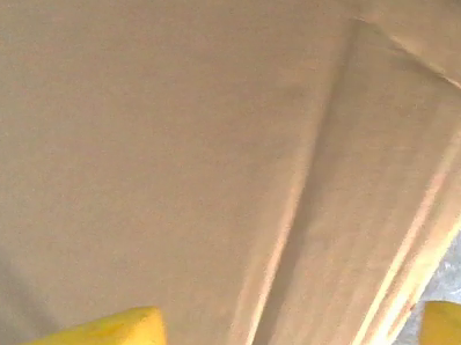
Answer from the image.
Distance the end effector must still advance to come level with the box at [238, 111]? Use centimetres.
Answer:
11.1 cm or so.
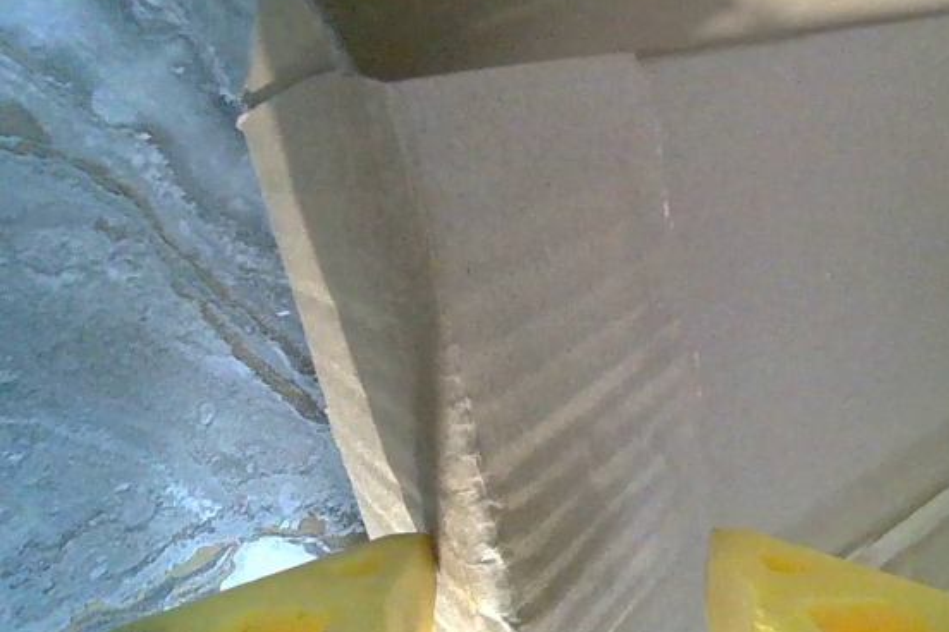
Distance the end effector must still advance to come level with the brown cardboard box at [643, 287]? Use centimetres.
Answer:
2.2 cm or so.
